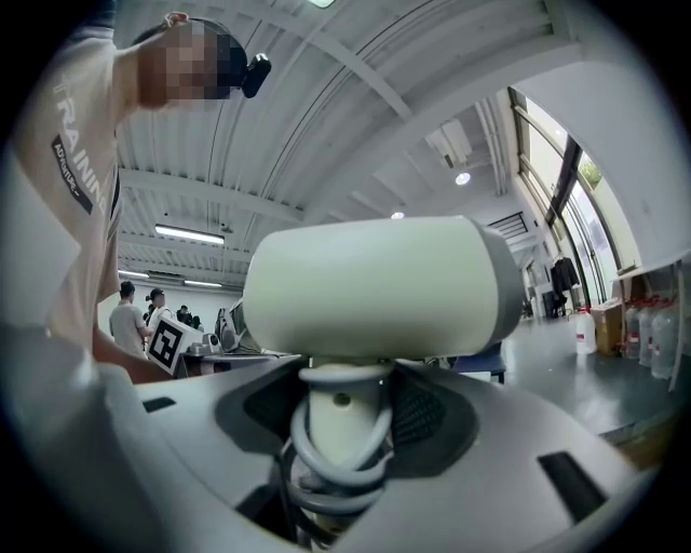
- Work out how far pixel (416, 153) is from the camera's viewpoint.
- 424.6cm
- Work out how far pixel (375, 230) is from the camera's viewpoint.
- 6.3cm
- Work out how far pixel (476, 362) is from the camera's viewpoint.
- 100.9cm
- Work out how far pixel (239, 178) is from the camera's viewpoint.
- 144.0cm
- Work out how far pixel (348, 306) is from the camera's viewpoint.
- 5.9cm
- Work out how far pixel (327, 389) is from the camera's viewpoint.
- 7.0cm
